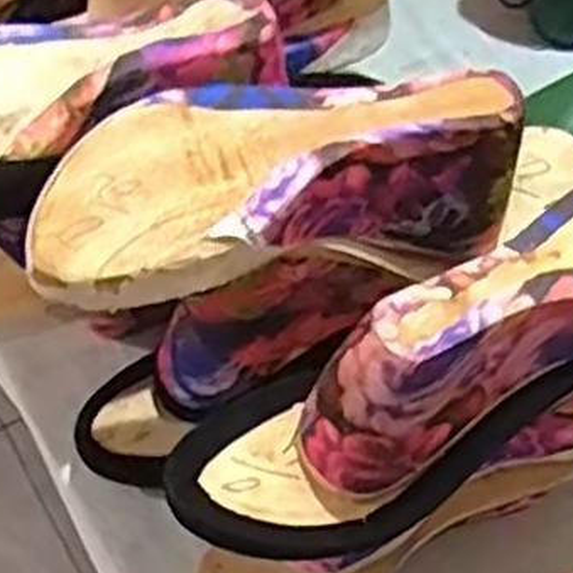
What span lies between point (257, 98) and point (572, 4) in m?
0.401

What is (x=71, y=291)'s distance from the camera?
0.400 m

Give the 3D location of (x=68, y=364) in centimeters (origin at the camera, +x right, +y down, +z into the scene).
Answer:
(-13.6, 5.0, 63.6)

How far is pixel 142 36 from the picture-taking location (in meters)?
0.468

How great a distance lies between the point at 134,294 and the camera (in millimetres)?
403

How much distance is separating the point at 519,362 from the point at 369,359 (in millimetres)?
73

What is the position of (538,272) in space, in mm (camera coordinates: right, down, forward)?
(103, -5, 416)

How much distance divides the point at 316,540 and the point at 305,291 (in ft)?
0.406

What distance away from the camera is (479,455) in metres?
0.447

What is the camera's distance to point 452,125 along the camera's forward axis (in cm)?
44.8

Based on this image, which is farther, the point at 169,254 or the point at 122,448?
the point at 122,448

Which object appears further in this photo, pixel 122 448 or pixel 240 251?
pixel 122 448

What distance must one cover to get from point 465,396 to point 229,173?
0.133m

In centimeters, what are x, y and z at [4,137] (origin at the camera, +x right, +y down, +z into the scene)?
(-11.6, -6.0, 43.1)

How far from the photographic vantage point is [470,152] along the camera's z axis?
46.0 centimetres

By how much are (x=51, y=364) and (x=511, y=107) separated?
325 millimetres

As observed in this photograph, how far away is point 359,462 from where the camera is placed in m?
0.425

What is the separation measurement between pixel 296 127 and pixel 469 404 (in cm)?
13.7

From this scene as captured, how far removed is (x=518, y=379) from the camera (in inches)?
17.10

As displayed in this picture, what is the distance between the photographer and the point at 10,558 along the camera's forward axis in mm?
1267
